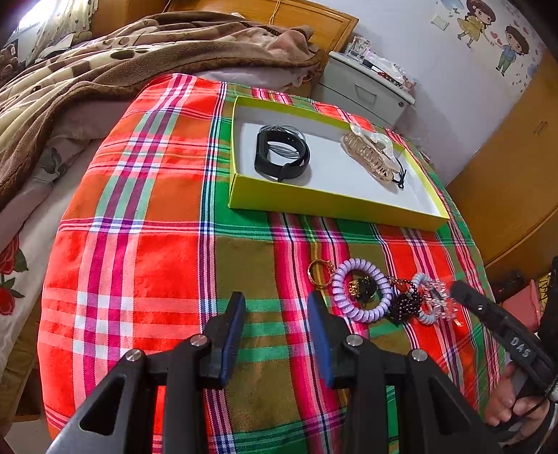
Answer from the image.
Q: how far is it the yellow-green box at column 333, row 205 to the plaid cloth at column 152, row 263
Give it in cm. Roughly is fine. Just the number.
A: 14
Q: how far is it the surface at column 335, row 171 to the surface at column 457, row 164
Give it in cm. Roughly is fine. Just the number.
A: 147
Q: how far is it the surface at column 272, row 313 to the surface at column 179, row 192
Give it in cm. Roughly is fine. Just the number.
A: 11
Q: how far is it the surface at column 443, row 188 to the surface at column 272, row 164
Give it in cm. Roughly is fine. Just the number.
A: 40
